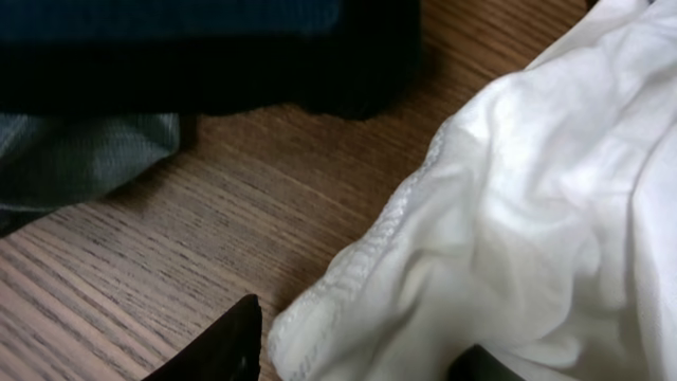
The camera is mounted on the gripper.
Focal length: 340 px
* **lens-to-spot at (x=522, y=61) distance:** 10.5 cm
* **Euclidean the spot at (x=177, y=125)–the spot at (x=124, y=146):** 1.6 cm
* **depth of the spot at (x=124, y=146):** 9.5 cm
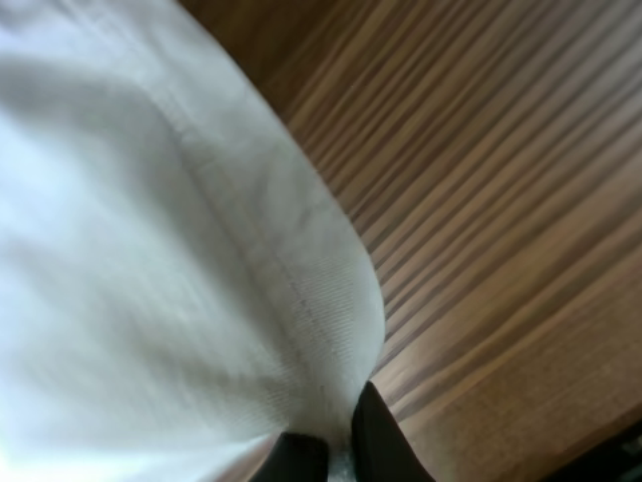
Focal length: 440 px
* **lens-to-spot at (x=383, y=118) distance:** 16.0 cm
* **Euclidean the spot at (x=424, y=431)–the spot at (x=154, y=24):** 22.1 cm
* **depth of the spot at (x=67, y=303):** 17.8 cm
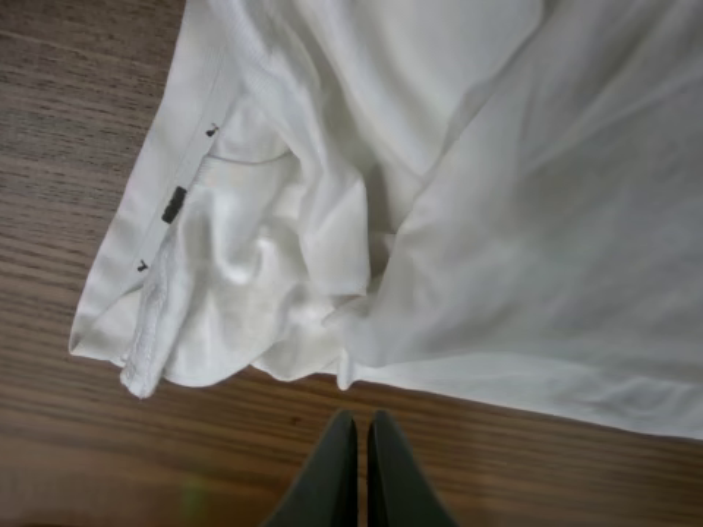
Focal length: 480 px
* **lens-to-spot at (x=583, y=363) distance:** 19.0 cm
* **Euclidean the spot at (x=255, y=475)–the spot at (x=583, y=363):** 17.0 cm
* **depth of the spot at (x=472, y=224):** 15.5 cm
